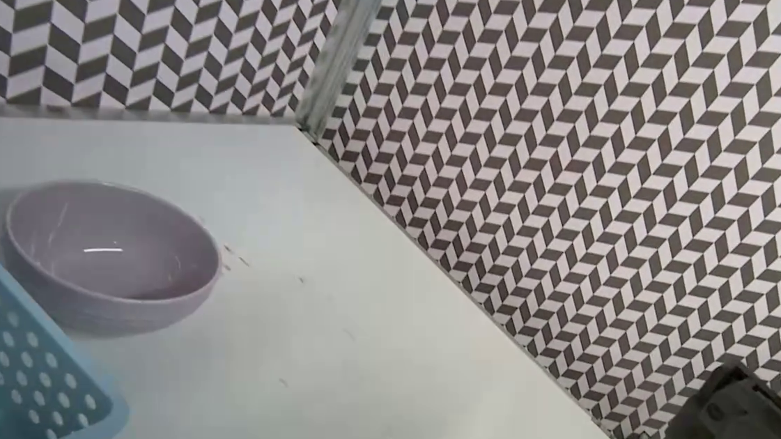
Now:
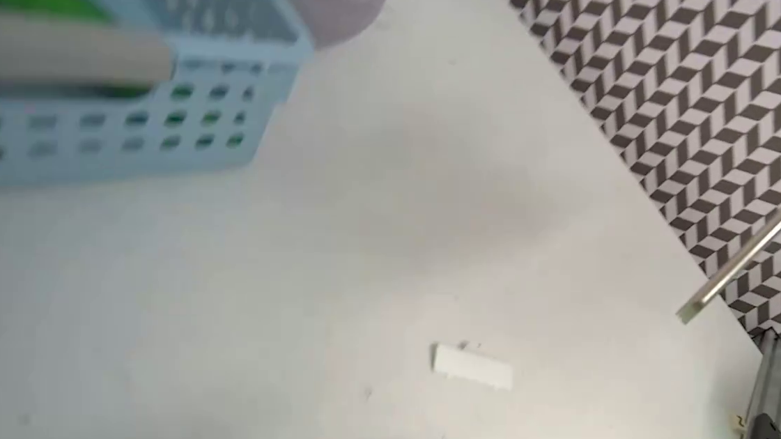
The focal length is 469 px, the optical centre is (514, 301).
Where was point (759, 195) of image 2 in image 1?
[606, 325]
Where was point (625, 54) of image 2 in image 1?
[473, 218]
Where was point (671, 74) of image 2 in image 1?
[514, 232]
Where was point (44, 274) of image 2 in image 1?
out of view
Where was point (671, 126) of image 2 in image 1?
[523, 274]
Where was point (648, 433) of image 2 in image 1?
out of view
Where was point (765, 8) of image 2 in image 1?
[576, 180]
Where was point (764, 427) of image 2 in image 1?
out of view
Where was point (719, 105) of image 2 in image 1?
[558, 255]
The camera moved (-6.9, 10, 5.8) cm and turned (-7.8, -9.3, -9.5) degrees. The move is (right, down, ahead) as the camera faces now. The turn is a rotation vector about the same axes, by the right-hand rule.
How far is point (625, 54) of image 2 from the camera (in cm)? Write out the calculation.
In image 1: (473, 218)
Lens distortion: small, but non-square pixels can throw off triangulation
Estimated depth ≈ 63.5 cm
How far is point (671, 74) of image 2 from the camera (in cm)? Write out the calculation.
In image 1: (514, 232)
Lens distortion: small, but non-square pixels can throw off triangulation
Estimated depth ≈ 61.4 cm
